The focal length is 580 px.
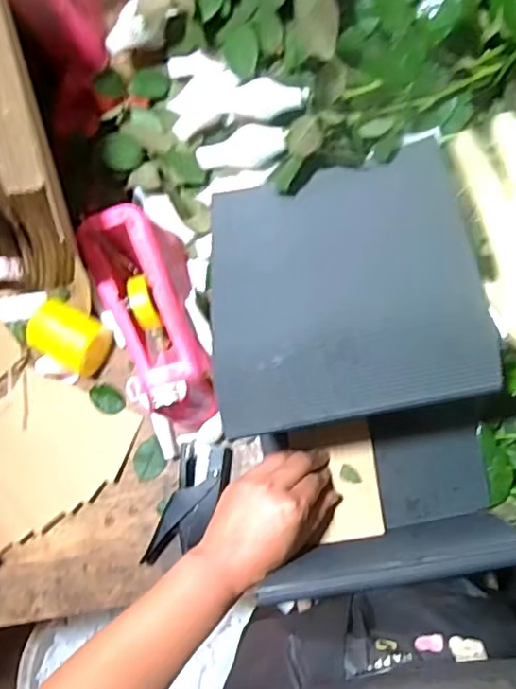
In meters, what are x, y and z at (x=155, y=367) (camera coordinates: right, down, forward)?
(-0.099, 0.029, 0.603)

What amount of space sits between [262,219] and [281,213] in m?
0.018

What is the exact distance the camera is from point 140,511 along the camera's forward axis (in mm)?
641

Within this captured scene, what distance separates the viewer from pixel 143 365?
0.603 metres

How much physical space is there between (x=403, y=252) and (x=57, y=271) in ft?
1.162

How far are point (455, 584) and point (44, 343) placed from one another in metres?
0.475

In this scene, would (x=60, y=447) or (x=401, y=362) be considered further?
(x=60, y=447)

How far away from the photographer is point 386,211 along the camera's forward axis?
1.684 feet

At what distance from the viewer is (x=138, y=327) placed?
578 millimetres

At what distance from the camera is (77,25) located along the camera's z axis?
0.670m

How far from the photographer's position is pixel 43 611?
2.129 ft

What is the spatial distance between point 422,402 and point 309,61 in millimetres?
334

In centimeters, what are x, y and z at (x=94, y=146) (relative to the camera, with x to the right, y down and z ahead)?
(-16.0, -18.9, 66.9)

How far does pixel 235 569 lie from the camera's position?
46.0 centimetres

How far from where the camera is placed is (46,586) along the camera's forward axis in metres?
0.649

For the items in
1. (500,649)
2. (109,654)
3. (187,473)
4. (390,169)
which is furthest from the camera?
(187,473)

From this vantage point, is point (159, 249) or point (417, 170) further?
point (159, 249)

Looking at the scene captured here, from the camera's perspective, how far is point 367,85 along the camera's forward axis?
1.844ft

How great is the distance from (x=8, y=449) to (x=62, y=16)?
428 millimetres

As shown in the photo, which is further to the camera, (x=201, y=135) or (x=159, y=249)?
(x=201, y=135)

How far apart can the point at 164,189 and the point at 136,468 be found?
292 mm

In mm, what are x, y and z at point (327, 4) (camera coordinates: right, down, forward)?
(63, -271, 547)

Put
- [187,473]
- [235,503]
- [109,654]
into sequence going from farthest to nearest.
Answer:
1. [187,473]
2. [235,503]
3. [109,654]
